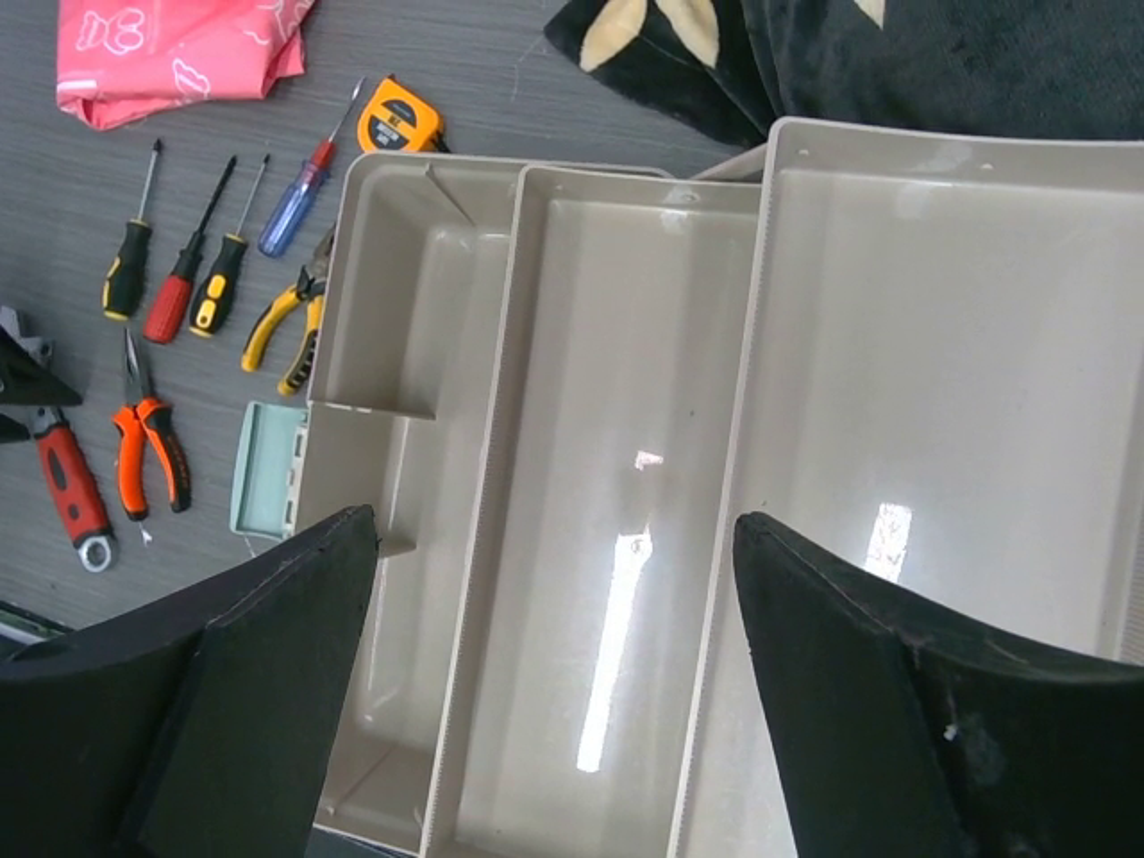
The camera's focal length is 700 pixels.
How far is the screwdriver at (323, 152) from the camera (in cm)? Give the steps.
Actual size ≈ 16.1 cm
Edge pixels: (266, 255), (364, 80)
Size in the image = √((364 - 266)² + (255 - 80)²) = 201 px
Distance = focal length · actual size / size in the image = 700 · 16.1 / 201 = 56.1 cm
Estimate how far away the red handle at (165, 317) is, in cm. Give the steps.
Actual size ≈ 5.8 cm
Edge pixels: (156, 343), (180, 277)
Size in the image = √((180 - 156)² + (343 - 277)²) = 70 px
Distance = focal length · actual size / size in the image = 700 · 5.8 / 70 = 58.0 cm
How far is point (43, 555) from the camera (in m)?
0.62
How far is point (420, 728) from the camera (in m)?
0.54
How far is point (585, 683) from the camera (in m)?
0.38
